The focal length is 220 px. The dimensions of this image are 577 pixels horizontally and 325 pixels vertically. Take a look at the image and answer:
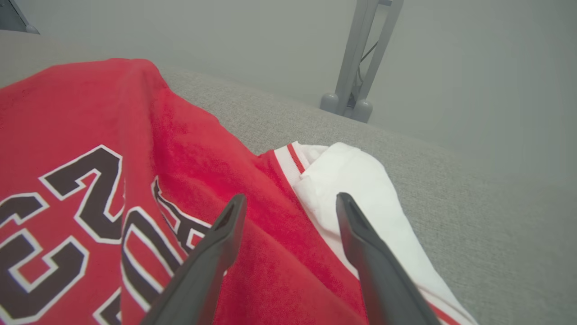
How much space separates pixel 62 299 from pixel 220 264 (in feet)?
0.30

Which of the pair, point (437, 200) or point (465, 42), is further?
point (465, 42)

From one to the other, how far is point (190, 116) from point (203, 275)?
0.522 feet

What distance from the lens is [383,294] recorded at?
6.2 cm

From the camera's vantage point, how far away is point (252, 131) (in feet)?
0.70

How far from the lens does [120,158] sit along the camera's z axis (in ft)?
0.51

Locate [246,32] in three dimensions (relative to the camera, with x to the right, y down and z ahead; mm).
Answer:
(-84, -265, 457)

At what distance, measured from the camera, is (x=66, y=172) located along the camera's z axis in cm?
14.3

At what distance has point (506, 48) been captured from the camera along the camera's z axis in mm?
333

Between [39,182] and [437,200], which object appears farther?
[437,200]

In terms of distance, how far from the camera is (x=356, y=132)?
0.25 metres

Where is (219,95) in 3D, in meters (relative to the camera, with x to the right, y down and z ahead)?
(-0.077, -0.074, 0.252)

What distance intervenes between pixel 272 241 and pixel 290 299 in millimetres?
31

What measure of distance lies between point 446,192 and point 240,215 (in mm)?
198

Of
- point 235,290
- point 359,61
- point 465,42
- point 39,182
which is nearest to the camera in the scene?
point 235,290

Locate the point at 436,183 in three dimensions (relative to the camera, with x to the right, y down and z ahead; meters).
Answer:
(0.140, 0.021, 0.207)

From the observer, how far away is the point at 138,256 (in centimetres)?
10.2

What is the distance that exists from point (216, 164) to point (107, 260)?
8.2cm

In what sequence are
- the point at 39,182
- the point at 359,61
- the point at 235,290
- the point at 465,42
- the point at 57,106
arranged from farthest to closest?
the point at 359,61 → the point at 465,42 → the point at 57,106 → the point at 39,182 → the point at 235,290

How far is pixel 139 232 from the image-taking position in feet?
0.36

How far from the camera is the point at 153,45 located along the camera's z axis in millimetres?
549

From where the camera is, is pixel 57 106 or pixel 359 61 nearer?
pixel 57 106

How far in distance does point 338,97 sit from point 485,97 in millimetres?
269
